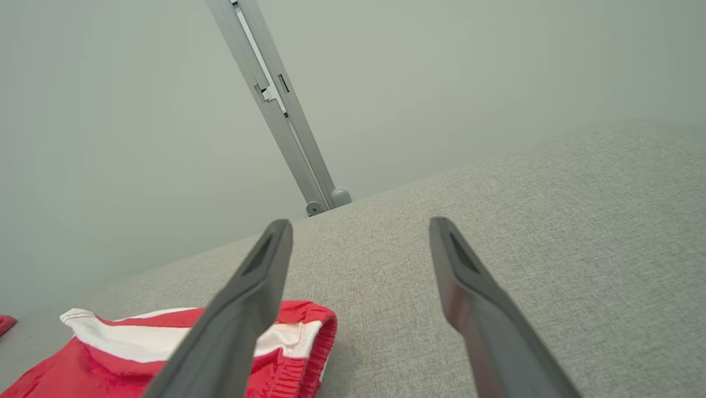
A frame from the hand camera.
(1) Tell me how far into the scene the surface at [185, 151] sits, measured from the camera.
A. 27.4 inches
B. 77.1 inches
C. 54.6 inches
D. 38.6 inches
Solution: A
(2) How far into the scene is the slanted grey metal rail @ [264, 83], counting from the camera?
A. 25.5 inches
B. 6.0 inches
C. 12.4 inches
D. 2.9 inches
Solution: A
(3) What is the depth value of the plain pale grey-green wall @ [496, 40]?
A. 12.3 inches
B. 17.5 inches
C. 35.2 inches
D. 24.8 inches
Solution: D
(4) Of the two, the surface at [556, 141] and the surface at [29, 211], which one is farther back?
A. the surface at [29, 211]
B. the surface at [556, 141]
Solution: A
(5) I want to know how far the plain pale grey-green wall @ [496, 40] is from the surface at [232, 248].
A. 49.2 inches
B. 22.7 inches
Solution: B
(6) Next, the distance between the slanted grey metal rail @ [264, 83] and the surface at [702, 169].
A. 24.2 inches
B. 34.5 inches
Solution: A
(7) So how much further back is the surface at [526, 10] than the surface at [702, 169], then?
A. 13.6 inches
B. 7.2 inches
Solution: A
